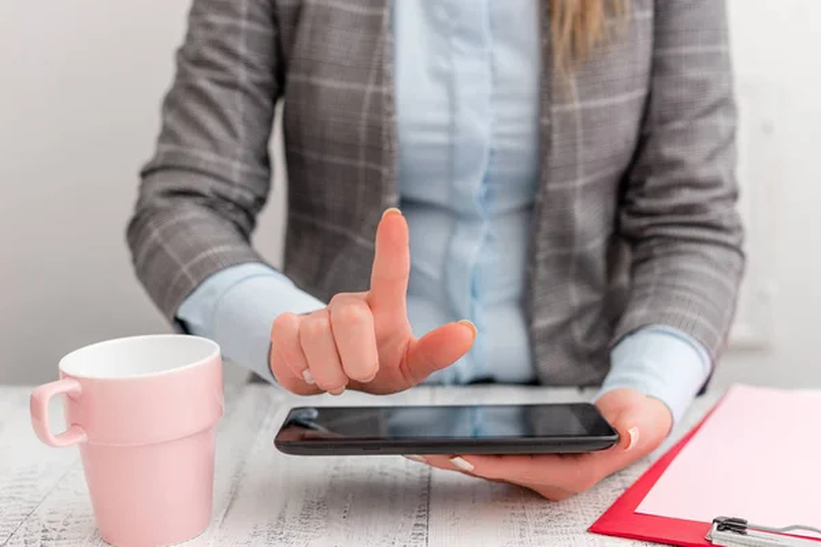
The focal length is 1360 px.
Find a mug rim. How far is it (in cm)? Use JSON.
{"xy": [137, 339], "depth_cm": 73.9}
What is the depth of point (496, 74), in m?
1.009
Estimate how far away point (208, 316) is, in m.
0.909
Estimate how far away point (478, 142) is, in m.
1.002
